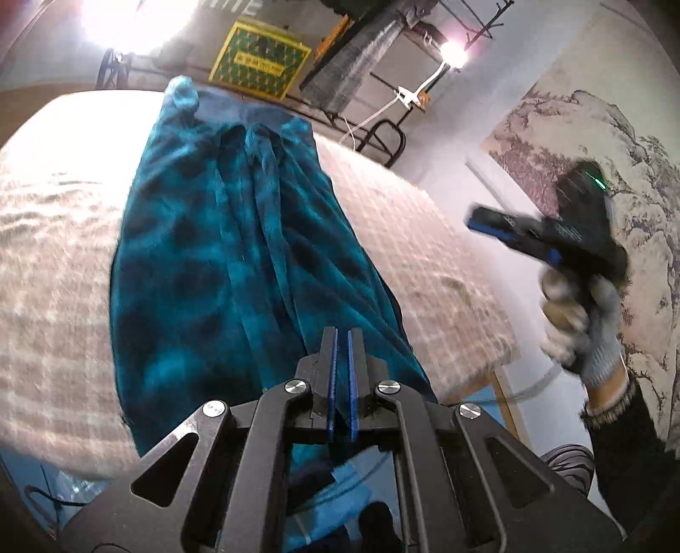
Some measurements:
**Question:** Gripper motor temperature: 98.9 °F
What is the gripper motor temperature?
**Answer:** The gripper motor temperature is 98.9 °F.

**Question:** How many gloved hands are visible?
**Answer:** There is one gloved hand visible.

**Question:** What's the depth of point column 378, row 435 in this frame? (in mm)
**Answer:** The z-distance from the camera to point column 378, row 435 is 66 millimeters.

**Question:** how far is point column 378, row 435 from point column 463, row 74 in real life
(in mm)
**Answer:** The real-world distance between point column 463, row 74 and point column 378, row 435 is approximately 2041 millimeters.

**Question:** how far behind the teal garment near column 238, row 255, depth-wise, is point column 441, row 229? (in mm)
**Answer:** The depth of point column 441, row 229 minus the depth of the teal garment near column 238, row 255 comes out to 497 millimeters.

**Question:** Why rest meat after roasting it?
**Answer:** Resting lets the juices redistribute so the meat stays moist when it is cut.

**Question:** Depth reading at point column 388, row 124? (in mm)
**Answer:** Point column 388, row 124 sits 1382 millimeters from the camera.

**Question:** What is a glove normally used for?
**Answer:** It is worn to protect or cover the hand.

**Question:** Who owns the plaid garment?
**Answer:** Can't tell from the photo.

